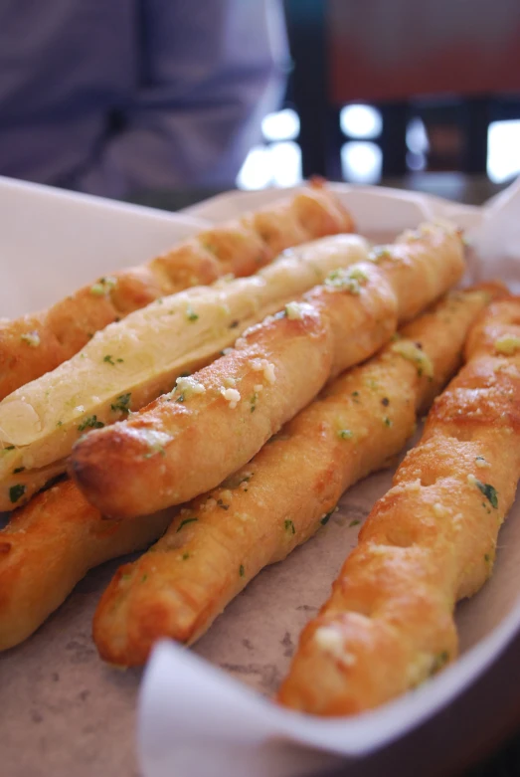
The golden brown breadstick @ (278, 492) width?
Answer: 2.3 centimeters, roughly.
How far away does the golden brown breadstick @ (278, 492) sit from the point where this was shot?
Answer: Roughly 25.6 centimeters from the viewpoint.
